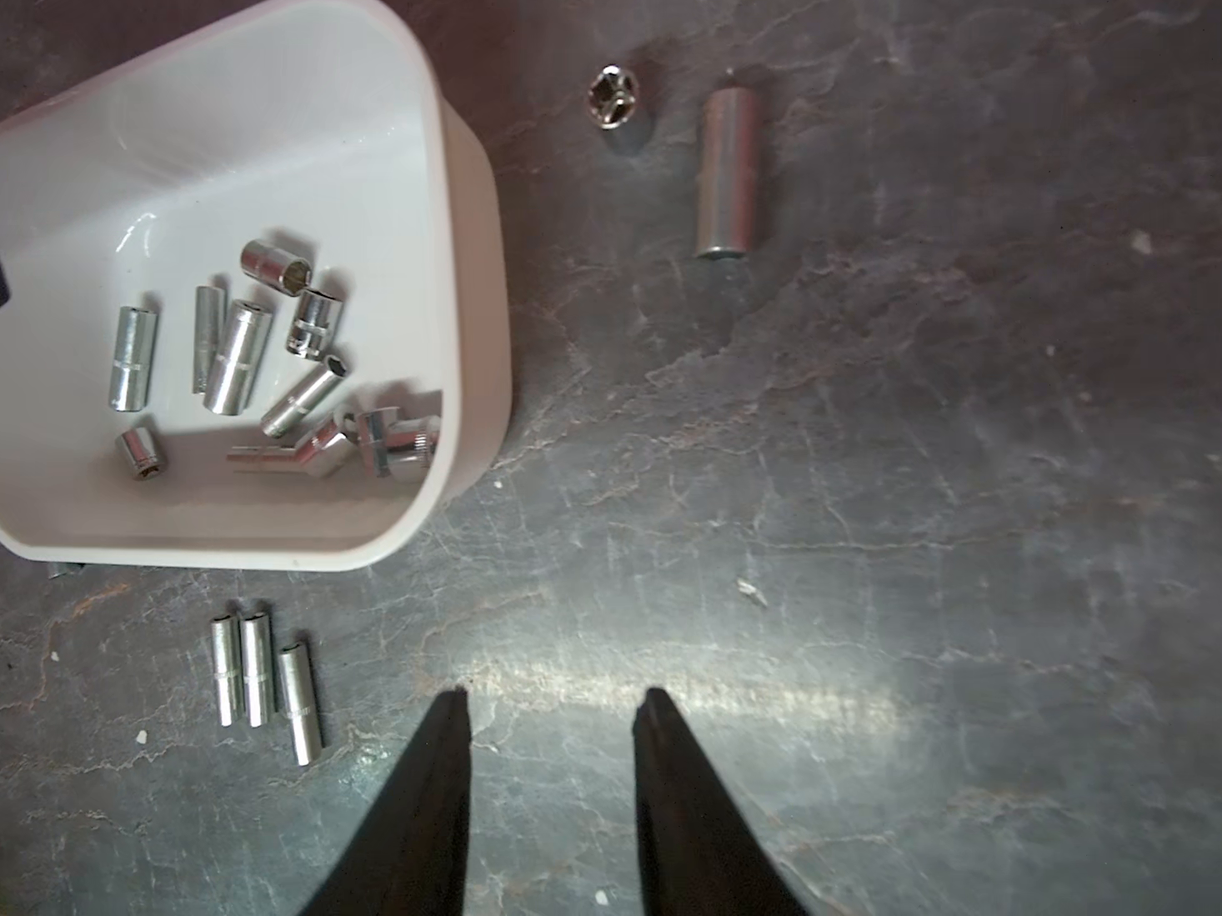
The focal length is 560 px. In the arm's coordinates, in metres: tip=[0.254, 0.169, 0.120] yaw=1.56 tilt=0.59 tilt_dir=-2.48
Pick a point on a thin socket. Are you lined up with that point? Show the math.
Thin socket: pixel (728, 171)
Going straight down, the gripper lands at: (670, 558)
Gap right in the picture ≈ 0.020 m
Gap up in the picture ≈ 0.118 m
Picture right, in the arm's axes = (cos(yaw), sin(yaw)) = (cos(1.56), sin(1.56)) = (0.011, 1.000)
Picture up, in the arm's axes = (-sin(yaw), cos(yaw)) = (-1.000, 0.011)
Move = gap right · picture right + gap up · picture up = 0.020 · (0.011, 1.000) + 0.118 · (-1.000, 0.011) = (-0.118, 0.021) m
New position = tip + move = (0.254, 0.169) + (-0.118, 0.021) = (0.136, 0.190) m
Length of the move = √((-0.118)² + 0.021²) = 0.120 m
Lined up (within 0.02 m)? 0.120 ≥ 0.02, so no
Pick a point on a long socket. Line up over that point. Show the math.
Long socket: pixel (256, 626)
Going straight down, the gripper lands at: (670, 558)
Gap right in the picture ≈ -0.189 m
Gap up in the picture ≈ -0.048 m
Picture right, in the arm's axes = (cos(yaw), sin(yaw)) = (cos(1.56), sin(1.56)) = (0.011, 1.000)
Picture up, in the arm's axes = (-sin(yaw), cos(yaw)) = (-1.000, 0.011)
Move = gap right · picture right + gap up · picture up = -0.189 · (0.011, 1.000) + (-0.048) · (-1.000, 0.011) = (0.046, -0.190) m
New position = tip + move = (0.254, 0.169) + (0.046, -0.190) = (0.300, -0.021) m
Length of the move = √(0.046² + (-0.190)²) = 0.195 m
Lined up already (within 0.02 m)? 0.195 ≥ 0.02, so no
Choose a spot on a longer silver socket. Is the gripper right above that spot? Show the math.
Longer silver socket: pixel (233, 368)
Going straight down, the gripper lands at: (670, 558)
Gap right in the picture ≈ -0.201 m
Gap up in the picture ≈ 0.065 m
Picture right, in the arm's axes = (cos(yaw), sin(yaw)) = (cos(1.56), sin(1.56)) = (0.011, 1.000)
Picture up, in the arm's axes = (-sin(yaw), cos(yaw)) = (-1.000, 0.011)
Move = gap right · picture right + gap up · picture up = -0.201 · (0.011, 1.000) + 0.065 · (-1.000, 0.011) = (-0.067, -0.200) m
New position = tip + move = (0.254, 0.169) + (-0.067, -0.200) = (0.187, -0.031) m
Length of the move = √((-0.067)² + (-0.200)²) = 0.211 m
Lined up (within 0.02 m)? 0.211 ≥ 0.02, so no
